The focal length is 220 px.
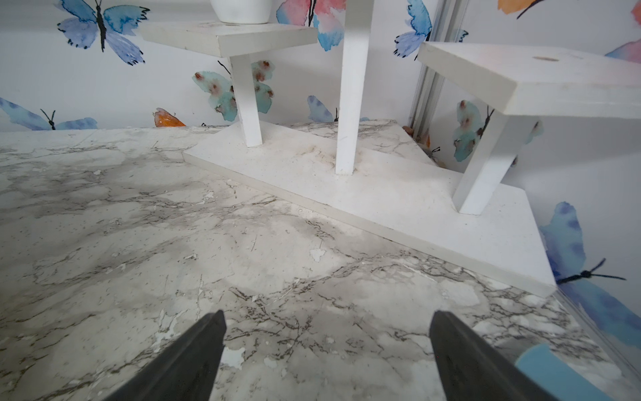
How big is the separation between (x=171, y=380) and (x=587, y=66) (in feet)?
0.954

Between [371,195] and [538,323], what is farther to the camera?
[371,195]

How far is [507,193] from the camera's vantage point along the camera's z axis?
0.293 m

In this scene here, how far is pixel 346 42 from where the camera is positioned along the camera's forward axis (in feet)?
0.697

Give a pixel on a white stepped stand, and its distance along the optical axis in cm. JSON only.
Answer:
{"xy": [382, 194], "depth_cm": 28.3}

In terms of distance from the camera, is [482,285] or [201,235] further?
[201,235]

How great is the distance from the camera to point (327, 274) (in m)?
0.214

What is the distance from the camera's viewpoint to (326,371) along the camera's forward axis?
0.159 m

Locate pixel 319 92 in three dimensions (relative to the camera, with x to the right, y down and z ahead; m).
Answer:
(-0.005, -0.199, 0.449)

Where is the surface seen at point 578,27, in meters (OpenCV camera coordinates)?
(0.277, -0.173, 0.242)

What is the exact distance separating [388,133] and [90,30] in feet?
1.702

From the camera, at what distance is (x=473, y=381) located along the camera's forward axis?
6.6 centimetres

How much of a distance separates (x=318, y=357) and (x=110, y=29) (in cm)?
52.8

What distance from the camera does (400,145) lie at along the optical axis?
0.399m

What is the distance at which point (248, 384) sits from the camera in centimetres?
15.1

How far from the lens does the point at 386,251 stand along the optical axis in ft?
0.775

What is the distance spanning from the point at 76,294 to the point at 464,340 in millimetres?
282

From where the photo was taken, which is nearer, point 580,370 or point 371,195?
point 580,370
